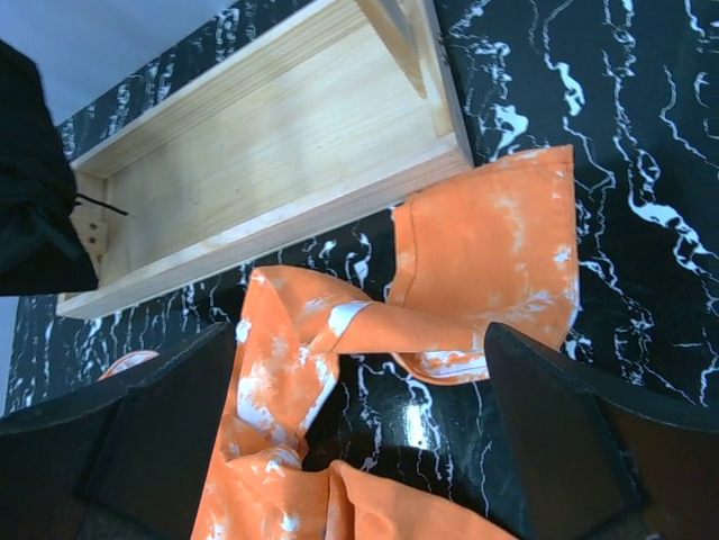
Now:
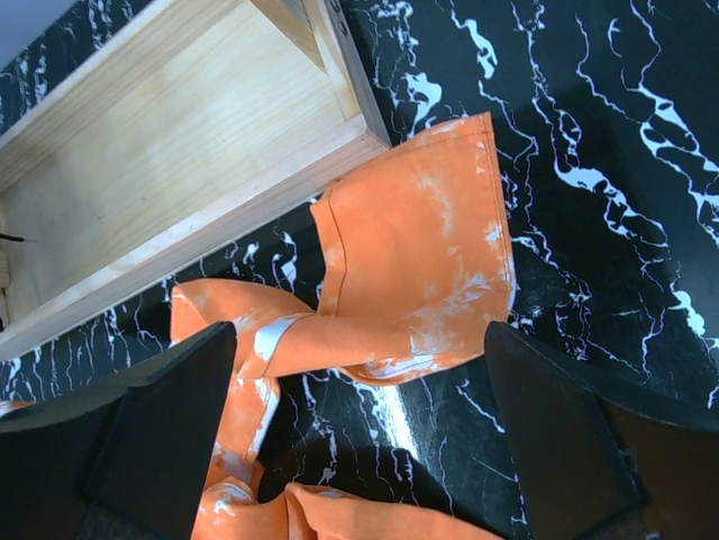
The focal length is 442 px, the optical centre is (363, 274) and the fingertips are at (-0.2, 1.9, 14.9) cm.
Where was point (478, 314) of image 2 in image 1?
[539, 325]
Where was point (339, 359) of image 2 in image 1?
[405, 344]
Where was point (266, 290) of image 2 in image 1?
[339, 282]
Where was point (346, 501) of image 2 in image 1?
[389, 481]
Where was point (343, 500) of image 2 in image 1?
[386, 479]
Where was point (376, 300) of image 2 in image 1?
[442, 303]
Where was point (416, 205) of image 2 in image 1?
[491, 222]
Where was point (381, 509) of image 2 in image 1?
[421, 496]
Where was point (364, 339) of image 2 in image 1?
[430, 329]
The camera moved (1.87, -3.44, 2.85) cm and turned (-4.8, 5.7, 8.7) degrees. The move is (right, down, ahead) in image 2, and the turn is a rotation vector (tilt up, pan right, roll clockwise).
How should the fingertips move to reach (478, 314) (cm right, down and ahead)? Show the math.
In image 1: (539, 325)
Lens distortion: small
Without the rotation = (539, 325) rotated by (4.8, -5.7, -8.7) degrees = (492, 264)
Parallax in y = 264 − 314 = -50 px
Pixels from centre = 264 − 274 = -10 px
Depth = (focal length × move down − pixels from centre × move ahead) / parallax = (442 × (-3.44) − (-10) × 2.85) / (-50) = (-1520.48 − (-28.5)) / (-50) = -1491.98 / (-50) = 29.8 cm
Right of the camera = (x − centre x) × depth / focal length = (478 − 363) × 29.8 / 442 = 7.8 cm
Down from the camera = (y − centre y) × depth / focal length = (314 − 274) × 29.8 / 442 = 2.7 cm
Offset = (right, down, depth) − fingertips = (7.8, 2.7, 29.8) − (-0.2, 1.9, 14.9) = (8.0, 0.8, 14.9) cm
Between the fingers? no
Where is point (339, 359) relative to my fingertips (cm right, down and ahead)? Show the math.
In image 1: (405, 344)
Lens distortion: small
Without the rotation = (405, 344) rotated by (4.8, -5.7, -8.7) degrees = (368, 303)
Parallax in y = 303 − 359 = -56 px
Pixels from centre = 303 − 274 = 29 px
Depth = (focal length × move down − pixels from centre × move ahead) / parallax = (442 × (-3.44) − 29 × 2.85) / (-56) = (-1520.48 − 82.65) / (-56) = -1603.13 / (-56) = 28.6 cm
Right of the camera = (x − centre x) × depth / focal length = (339 − 363) × 28.6 / 442 = -1.6 cm
Down from the camera = (y − centre y) × depth / focal length = (359 − 274) × 28.6 / 442 = 5.5 cm
Offset = (right, down, depth) − fingertips = (-1.6, 5.5, 28.6) − (-0.2, 1.9, 14.9) = (-1.4, 3.6, 13.7) cm
Between the fingers? no
